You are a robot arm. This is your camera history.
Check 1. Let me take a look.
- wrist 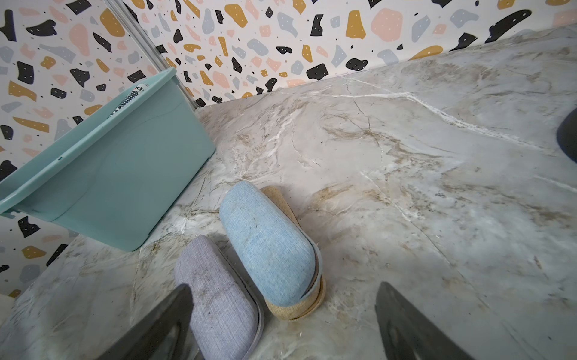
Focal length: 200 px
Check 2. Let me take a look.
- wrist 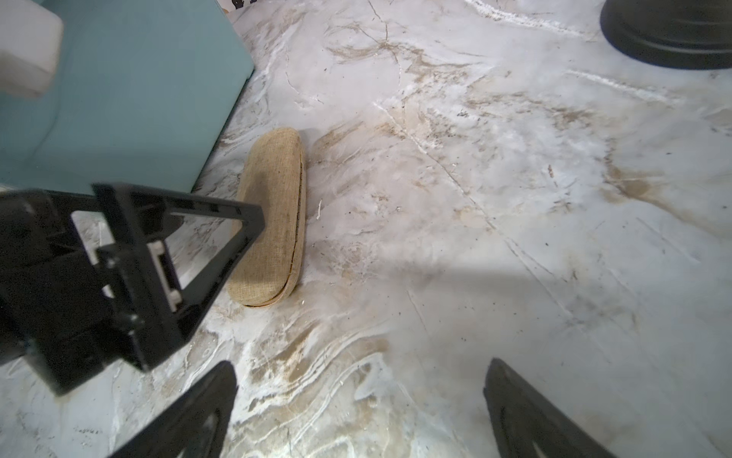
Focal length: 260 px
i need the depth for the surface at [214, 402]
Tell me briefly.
About 8.2 cm.
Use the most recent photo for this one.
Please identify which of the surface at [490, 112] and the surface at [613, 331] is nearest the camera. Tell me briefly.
Pretty sure it's the surface at [613, 331].
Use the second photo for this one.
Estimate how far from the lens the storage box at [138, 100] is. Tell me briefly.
Close to 24.9 cm.
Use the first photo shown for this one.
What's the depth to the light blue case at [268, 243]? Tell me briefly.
18.6 cm, roughly.
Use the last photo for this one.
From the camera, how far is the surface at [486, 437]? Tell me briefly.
Looks like 13.4 cm.
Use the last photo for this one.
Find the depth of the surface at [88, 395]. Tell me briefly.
25.2 cm from the camera.
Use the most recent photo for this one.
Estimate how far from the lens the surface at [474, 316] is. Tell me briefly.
I'd estimate 15.7 cm.
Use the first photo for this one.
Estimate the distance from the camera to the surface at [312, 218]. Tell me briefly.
I'd estimate 26.1 cm.
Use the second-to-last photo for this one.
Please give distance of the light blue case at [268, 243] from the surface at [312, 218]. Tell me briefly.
Approximately 9.1 cm.
